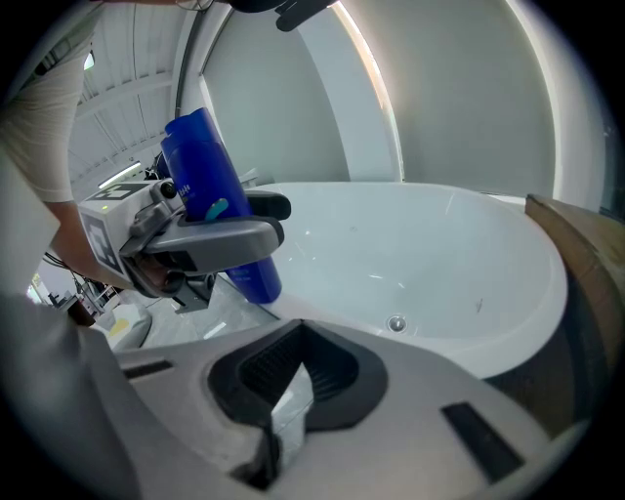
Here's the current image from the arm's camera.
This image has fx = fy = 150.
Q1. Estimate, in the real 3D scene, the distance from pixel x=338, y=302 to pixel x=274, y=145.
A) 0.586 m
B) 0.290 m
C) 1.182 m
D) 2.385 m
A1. C

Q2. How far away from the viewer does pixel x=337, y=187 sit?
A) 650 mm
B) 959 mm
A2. A

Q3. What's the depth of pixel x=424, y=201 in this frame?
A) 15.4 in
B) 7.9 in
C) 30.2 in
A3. A

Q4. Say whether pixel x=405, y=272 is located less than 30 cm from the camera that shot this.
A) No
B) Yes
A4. A

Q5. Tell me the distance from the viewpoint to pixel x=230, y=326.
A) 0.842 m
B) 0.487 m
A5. A

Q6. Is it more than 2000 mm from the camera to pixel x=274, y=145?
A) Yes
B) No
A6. B

